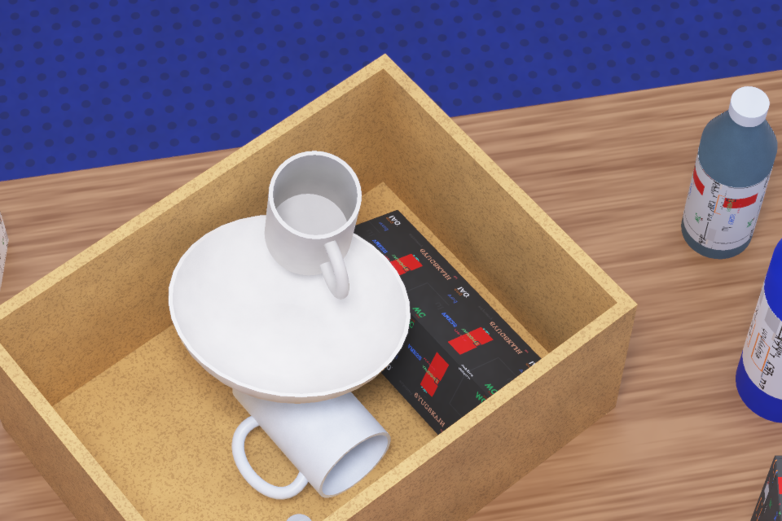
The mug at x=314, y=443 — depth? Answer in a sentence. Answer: I'd estimate 5.3 ft.
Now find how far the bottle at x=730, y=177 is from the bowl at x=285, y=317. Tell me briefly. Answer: roughly 1.2 ft
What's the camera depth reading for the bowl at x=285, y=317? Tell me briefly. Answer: Approximately 5.4 ft.
